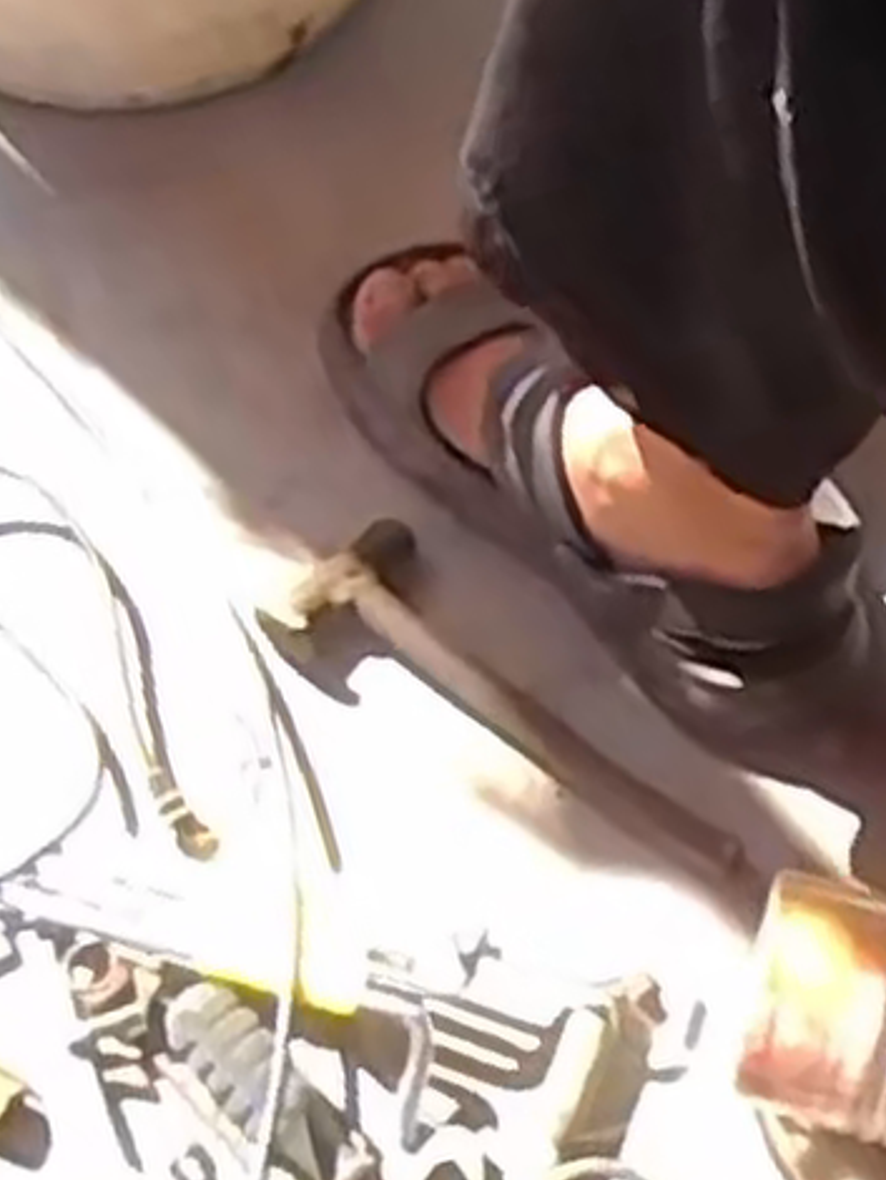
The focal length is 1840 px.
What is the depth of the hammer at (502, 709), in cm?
74.1
